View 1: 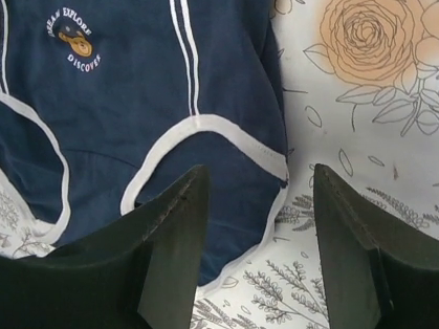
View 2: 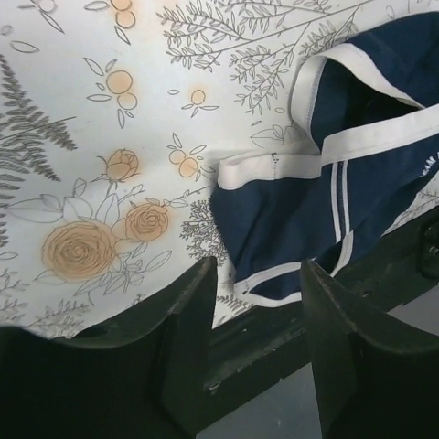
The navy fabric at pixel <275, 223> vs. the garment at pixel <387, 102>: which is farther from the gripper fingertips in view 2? garment
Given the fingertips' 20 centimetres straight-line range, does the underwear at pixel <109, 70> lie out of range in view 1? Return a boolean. False
